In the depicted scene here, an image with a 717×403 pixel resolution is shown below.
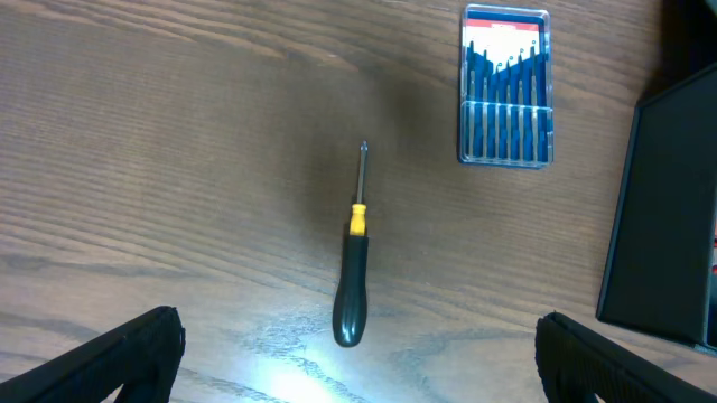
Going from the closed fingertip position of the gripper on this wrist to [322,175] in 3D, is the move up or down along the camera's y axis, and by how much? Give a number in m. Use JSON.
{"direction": "up", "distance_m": 0.055}

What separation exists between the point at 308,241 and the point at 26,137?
235 millimetres

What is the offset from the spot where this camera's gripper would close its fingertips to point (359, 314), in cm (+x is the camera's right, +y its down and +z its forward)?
(0.0, 4.2, 15.3)

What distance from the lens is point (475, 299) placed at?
27.0 cm

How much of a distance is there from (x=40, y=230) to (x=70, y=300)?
0.058 m

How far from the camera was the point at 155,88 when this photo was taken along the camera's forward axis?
29.0 centimetres

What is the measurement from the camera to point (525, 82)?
0.958ft

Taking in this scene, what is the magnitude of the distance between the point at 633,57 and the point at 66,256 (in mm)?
480

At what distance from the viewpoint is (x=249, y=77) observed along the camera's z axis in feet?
0.962

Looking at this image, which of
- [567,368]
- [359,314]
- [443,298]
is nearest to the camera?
[567,368]

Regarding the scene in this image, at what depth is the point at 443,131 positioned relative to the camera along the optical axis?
0.290 metres

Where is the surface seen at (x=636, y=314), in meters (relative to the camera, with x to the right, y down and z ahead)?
(0.186, 0.075, 0.243)

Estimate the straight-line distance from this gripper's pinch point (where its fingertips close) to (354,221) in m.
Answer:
0.169

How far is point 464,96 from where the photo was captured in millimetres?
288

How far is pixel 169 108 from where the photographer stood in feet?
0.942

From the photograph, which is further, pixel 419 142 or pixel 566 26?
pixel 566 26

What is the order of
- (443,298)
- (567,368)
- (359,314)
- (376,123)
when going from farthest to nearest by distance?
(376,123) > (443,298) > (359,314) > (567,368)

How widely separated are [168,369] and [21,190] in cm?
28.2

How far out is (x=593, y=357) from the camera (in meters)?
0.073

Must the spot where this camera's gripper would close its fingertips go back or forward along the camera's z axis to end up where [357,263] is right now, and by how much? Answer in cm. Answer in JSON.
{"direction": "forward", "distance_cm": 16.0}

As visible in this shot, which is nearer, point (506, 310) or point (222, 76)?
point (506, 310)

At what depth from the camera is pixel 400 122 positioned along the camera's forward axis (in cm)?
29.1

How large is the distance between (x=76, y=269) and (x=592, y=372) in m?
0.320

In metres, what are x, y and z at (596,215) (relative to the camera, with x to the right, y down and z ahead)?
(0.184, 0.010, 0.283)

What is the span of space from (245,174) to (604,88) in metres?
0.301

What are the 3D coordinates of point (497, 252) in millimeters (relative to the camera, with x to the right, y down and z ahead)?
(104, 38, 276)

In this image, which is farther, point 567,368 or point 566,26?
point 566,26
